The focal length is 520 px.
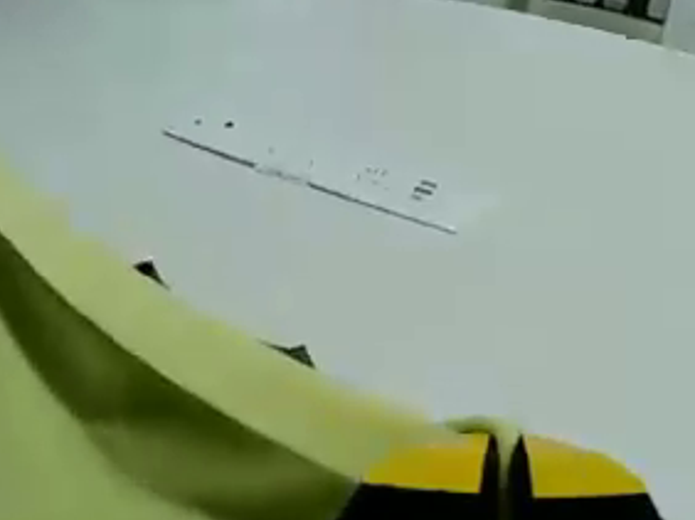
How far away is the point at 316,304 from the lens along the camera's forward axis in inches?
11.29

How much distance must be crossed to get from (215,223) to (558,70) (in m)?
0.448

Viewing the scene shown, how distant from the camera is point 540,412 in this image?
223 millimetres

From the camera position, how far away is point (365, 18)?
2.356 ft

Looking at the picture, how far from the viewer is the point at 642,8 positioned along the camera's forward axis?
3011mm

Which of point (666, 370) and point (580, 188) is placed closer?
point (666, 370)

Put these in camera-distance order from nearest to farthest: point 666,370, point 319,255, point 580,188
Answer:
point 666,370 → point 319,255 → point 580,188

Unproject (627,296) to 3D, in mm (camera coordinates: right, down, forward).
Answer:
(162, 25, 272)

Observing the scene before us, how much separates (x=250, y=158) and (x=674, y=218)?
13.10 inches

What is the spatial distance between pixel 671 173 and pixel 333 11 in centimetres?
59.3

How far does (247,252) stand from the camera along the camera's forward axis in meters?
0.322

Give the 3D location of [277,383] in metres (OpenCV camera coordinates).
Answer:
(-0.023, 0.038, 0.156)

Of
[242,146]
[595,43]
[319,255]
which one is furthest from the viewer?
[595,43]

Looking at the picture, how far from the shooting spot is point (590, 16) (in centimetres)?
306.2

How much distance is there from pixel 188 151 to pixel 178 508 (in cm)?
31.3

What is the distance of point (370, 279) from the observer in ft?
0.984

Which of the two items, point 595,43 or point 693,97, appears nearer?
point 693,97

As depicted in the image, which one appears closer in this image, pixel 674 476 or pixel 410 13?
pixel 674 476

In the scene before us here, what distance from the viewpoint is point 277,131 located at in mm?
442

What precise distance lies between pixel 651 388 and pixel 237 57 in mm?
565

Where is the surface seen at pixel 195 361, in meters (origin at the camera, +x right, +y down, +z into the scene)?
(-0.053, 0.035, 0.172)

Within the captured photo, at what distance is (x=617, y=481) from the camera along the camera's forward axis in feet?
0.270

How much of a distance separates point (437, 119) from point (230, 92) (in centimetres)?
22.0
